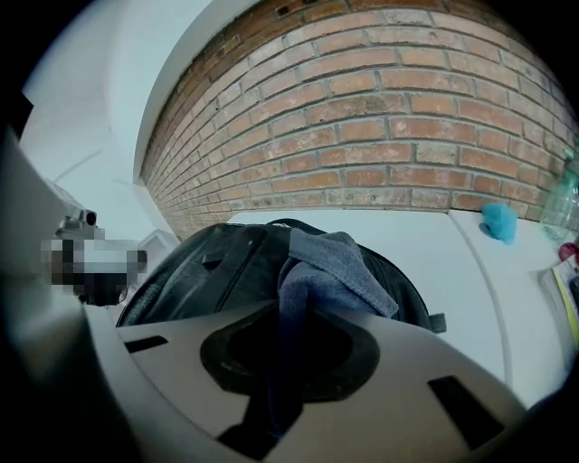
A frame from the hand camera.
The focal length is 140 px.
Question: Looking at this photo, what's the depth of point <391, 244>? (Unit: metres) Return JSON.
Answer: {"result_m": 0.261}

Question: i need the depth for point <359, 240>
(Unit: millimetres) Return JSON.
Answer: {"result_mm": 299}

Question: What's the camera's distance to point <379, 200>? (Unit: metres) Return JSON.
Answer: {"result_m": 0.341}

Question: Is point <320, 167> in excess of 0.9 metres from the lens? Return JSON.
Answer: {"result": false}

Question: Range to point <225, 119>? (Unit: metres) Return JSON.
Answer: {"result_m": 0.379}

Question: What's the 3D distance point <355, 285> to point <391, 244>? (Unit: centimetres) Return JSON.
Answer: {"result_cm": 23.7}

